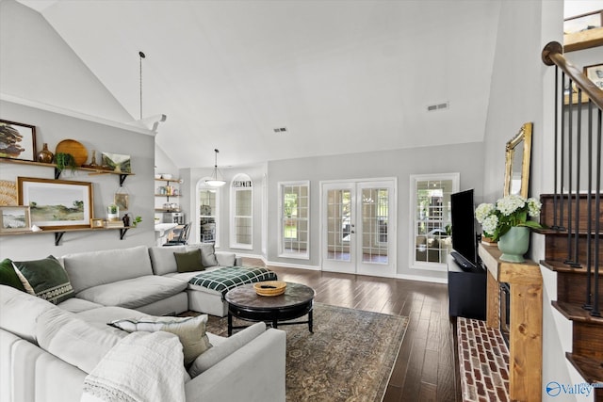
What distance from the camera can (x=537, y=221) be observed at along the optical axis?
2102 mm

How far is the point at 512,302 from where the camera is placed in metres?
1.93

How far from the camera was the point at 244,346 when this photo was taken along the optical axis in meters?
1.58

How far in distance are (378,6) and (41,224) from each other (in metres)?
5.03

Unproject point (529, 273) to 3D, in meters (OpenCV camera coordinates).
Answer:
(1.43, 0.46, 1.85)

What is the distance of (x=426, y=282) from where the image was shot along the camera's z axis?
5570 mm

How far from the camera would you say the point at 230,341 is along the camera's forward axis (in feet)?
5.21

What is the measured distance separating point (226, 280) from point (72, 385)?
8.02 ft

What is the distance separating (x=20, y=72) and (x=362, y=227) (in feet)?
20.3

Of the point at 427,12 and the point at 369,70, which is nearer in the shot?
the point at 427,12

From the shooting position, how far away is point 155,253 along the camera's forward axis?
417 cm

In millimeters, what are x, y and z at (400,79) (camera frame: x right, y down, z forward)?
(1496, -1829, 4426)

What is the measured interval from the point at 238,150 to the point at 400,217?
13.1ft

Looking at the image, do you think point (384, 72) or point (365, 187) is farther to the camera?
point (365, 187)

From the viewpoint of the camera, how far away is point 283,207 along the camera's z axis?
23.8 ft

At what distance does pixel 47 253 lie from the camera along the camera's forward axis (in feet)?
13.0

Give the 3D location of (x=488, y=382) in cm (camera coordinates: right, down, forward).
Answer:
(143, 139, 225)

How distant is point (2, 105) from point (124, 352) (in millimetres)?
4134

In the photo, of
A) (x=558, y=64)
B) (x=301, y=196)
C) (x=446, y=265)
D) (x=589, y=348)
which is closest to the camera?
(x=589, y=348)

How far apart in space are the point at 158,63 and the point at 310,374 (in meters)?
5.09

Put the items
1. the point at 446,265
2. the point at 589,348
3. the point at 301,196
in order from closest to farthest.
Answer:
the point at 589,348
the point at 446,265
the point at 301,196

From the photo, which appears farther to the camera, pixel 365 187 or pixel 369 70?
pixel 365 187

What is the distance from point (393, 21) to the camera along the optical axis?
358cm
